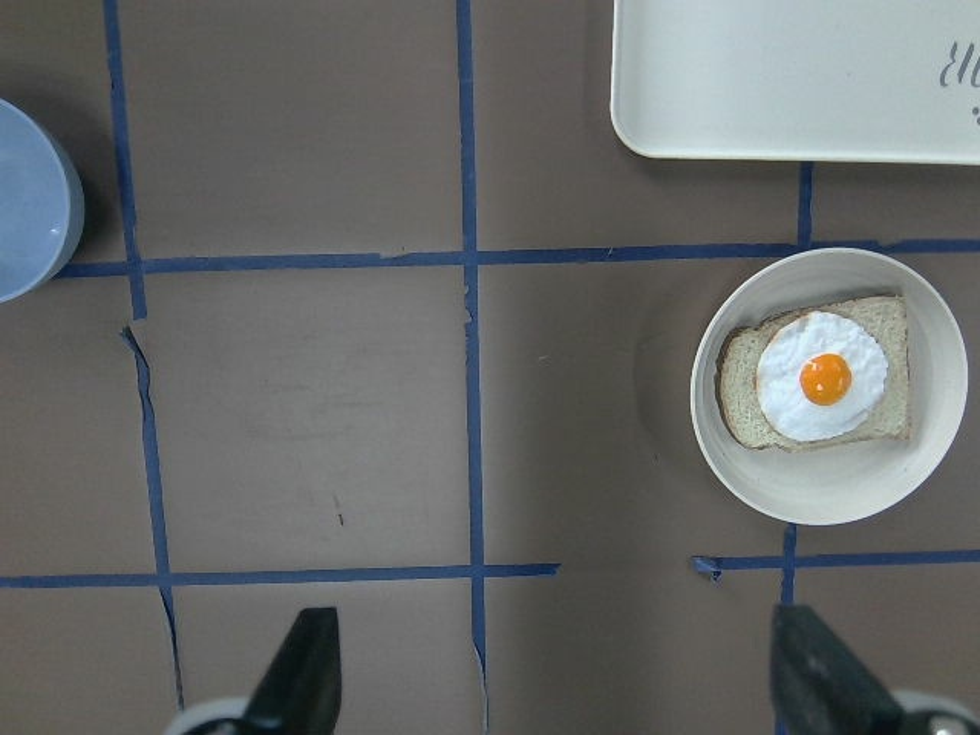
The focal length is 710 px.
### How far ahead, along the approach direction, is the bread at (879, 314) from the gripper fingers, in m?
0.352 m

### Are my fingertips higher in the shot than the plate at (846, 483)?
no

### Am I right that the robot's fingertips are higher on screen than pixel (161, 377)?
no

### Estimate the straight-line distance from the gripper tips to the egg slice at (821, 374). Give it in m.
0.402 m

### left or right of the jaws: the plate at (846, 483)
right

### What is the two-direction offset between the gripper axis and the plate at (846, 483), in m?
right by 0.248 m; down by 0.069 m

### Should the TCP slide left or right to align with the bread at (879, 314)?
right

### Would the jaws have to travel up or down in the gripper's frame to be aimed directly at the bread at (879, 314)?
up

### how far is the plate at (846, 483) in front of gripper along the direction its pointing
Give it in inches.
14.5 in

